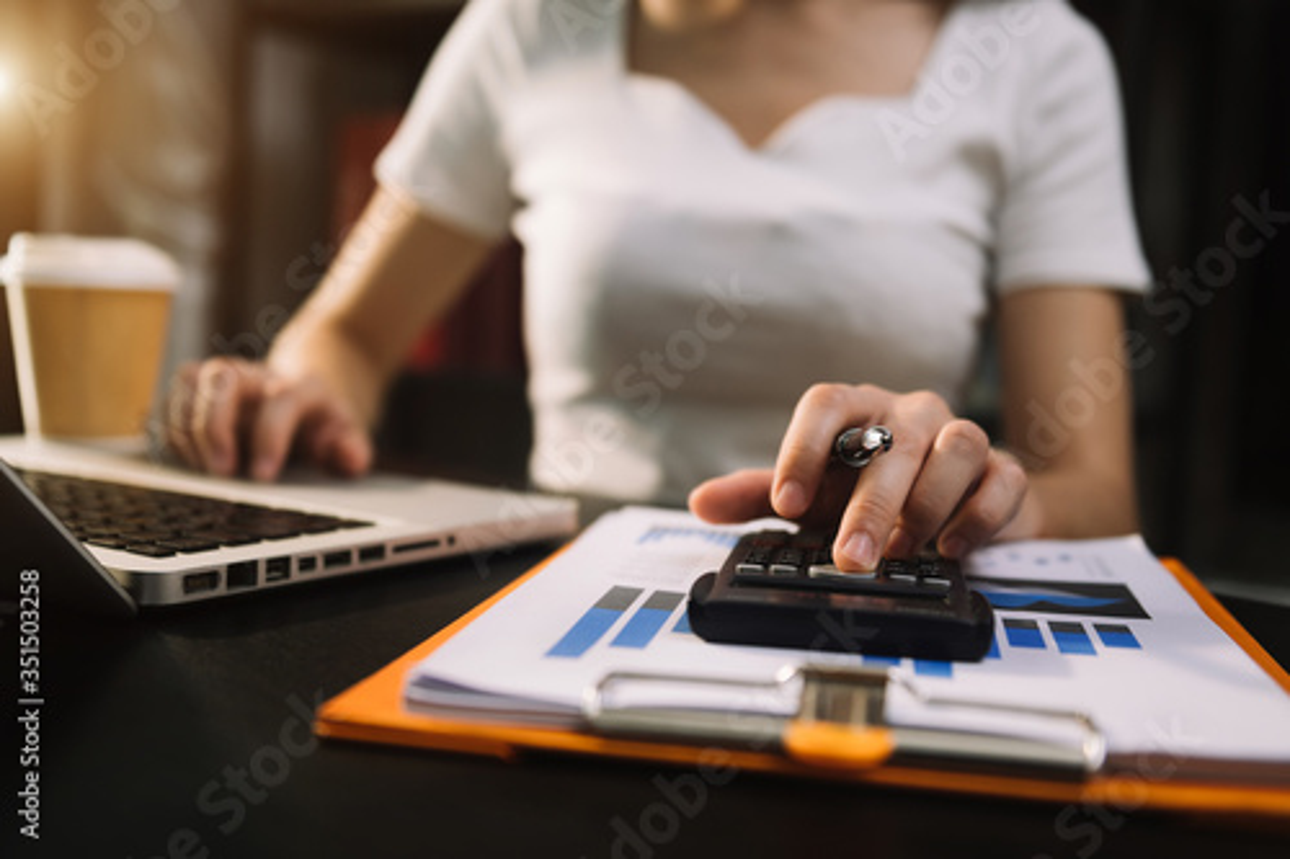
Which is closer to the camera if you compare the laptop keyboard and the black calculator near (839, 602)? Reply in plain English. It's the black calculator.
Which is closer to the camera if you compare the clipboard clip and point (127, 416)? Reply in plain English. It's the clipboard clip.
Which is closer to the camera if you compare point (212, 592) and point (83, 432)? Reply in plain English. It's point (212, 592).
